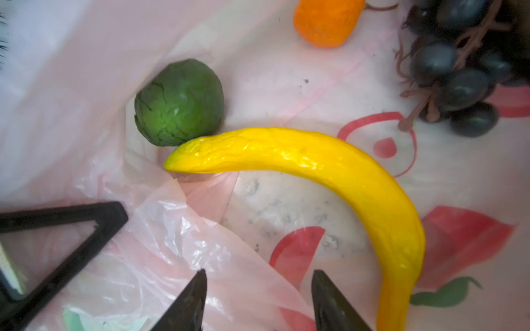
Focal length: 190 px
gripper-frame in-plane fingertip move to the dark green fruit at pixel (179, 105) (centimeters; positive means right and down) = (-5.3, -7.1)
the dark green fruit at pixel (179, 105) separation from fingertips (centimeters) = 11.4
